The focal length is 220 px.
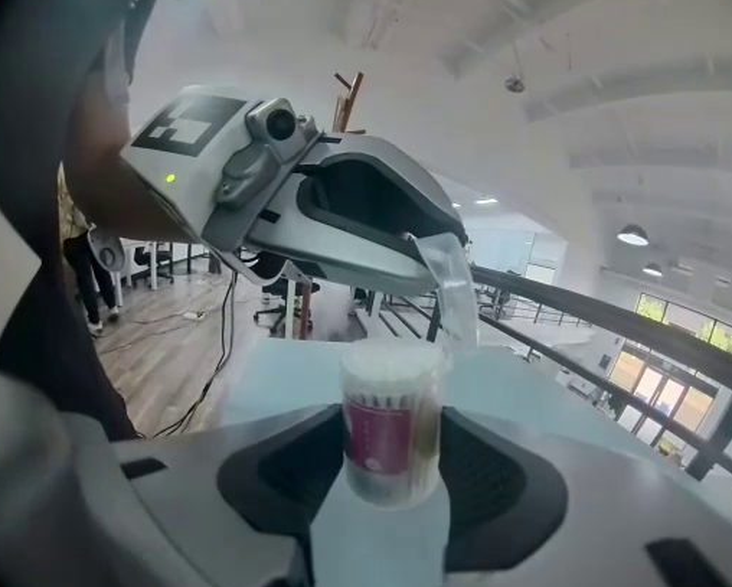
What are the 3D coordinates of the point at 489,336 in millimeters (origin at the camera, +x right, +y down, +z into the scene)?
(2101, 742, 3323)

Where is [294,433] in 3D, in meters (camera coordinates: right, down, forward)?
(-0.025, 0.047, 0.066)

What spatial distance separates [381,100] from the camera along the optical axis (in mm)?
2347

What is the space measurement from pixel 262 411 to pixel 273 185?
34.5 centimetres

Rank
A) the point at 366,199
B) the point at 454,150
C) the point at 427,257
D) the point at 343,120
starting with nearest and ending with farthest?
the point at 427,257 < the point at 366,199 < the point at 343,120 < the point at 454,150

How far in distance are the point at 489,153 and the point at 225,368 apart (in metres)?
4.469

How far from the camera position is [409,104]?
2.405 meters

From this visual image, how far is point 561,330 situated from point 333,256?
6074 mm

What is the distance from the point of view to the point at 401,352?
0.093 m

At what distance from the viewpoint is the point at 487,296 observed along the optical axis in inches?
166.59

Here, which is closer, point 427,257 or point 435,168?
point 427,257

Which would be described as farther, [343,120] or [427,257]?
[343,120]

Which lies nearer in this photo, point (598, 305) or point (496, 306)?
point (598, 305)

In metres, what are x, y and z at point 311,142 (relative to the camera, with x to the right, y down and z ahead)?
(-0.036, -0.095, 0.123)

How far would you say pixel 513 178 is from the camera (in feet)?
9.931

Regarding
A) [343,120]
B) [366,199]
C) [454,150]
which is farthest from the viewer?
[454,150]

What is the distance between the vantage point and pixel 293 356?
498 millimetres

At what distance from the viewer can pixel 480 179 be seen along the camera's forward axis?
3027 mm

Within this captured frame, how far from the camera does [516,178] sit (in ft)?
9.953

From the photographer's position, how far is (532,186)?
10.211ft

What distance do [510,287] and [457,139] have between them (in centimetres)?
301.7

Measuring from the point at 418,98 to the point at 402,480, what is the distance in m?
3.646

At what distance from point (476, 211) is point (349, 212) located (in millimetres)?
5545
